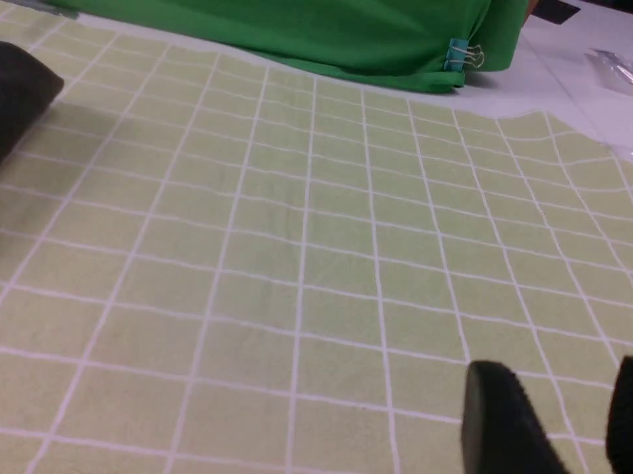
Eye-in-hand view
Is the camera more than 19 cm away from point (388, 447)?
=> yes
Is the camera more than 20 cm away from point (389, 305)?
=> yes
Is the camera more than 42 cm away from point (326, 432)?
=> no
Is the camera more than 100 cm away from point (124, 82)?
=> no
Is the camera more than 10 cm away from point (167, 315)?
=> yes
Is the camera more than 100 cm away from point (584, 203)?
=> no
